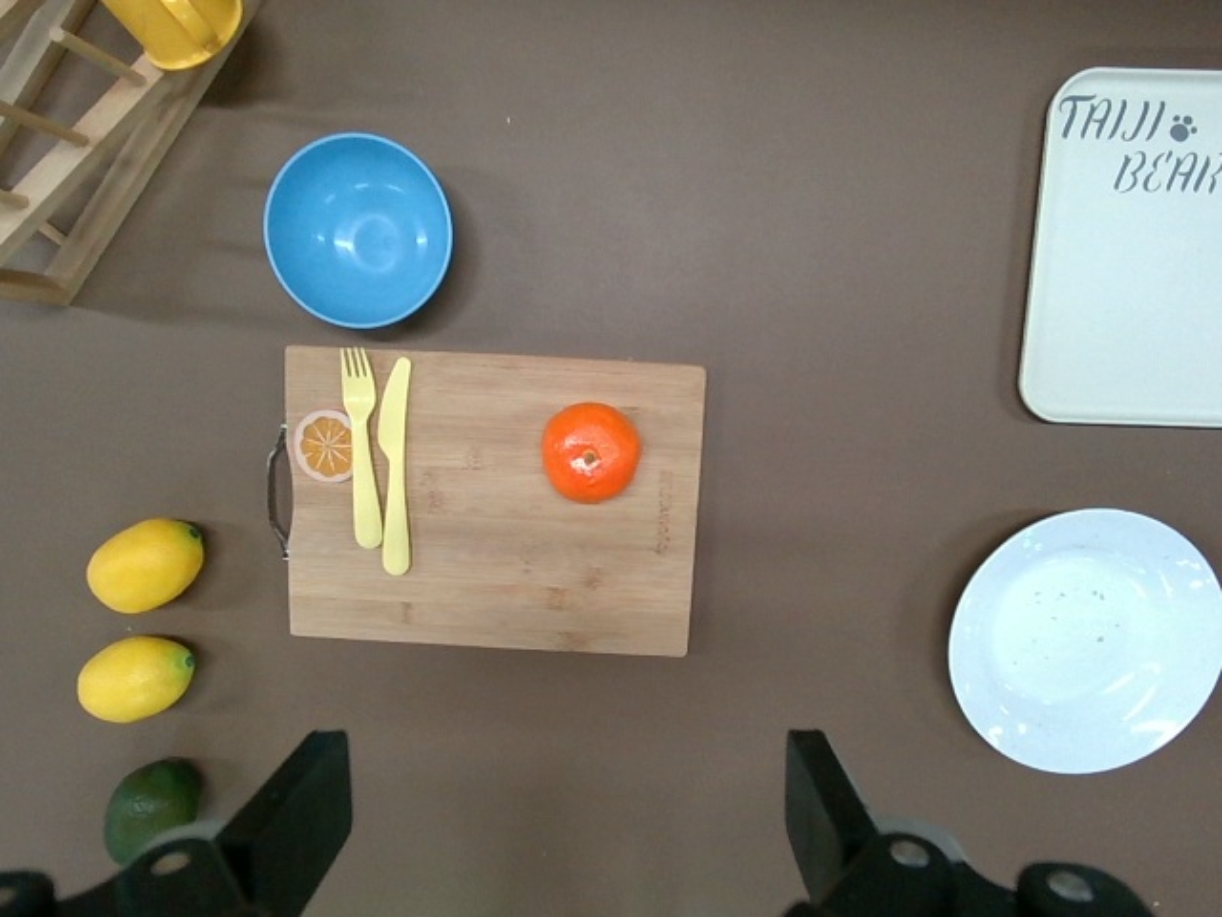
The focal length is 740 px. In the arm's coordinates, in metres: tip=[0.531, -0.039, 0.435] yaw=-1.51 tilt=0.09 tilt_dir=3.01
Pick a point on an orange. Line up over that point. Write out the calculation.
Orange: pixel (590, 453)
Going straight down, the gripper lands at: (612, 460)
Offset right in the image ≈ -0.016 m
Offset up in the image ≈ 0.006 m
Image right, in the arm's axes = (cos(yaw), sin(yaw)) = (cos(-1.51), sin(-1.51)) = (0.061, -0.998)
Image up, in the arm's axes = (-sin(yaw), cos(yaw)) = (0.998, 0.061)
Move = offset right · image right + offset up · image up = -0.016 · (0.061, -0.998) + 0.006 · (0.998, 0.061) = (0.005, 0.016) m
Target = tip + move = (0.531, -0.039) + (0.005, 0.016) = (0.536, -0.023) m
Length of the move = √(0.005² + 0.016²) = 0.017 m
Already lined up (within 0.02 m)? 0.017 < 0.02, so yes
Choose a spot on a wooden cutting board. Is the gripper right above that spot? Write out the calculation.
Wooden cutting board: pixel (497, 556)
Going straight down, the gripper lands at: (612, 460)
Offset right in the image ≈ -0.096 m
Offset up in the image ≈ -0.086 m
Image right, in the arm's axes = (cos(yaw), sin(yaw)) = (cos(-1.51), sin(-1.51)) = (0.061, -0.998)
Image up, in the arm's axes = (-sin(yaw), cos(yaw)) = (0.998, 0.061)
Move = offset right · image right + offset up · image up = -0.096 · (0.061, -0.998) + (-0.086) · (0.998, 0.061) = (-0.092, 0.091) m
Target = tip + move = (0.531, -0.039) + (-0.092, 0.091) = (0.439, 0.052) m
Length of the move = √((-0.092)² + 0.091²) = 0.129 m
Lined up (within 0.02 m)? 0.129 ≥ 0.02, so no
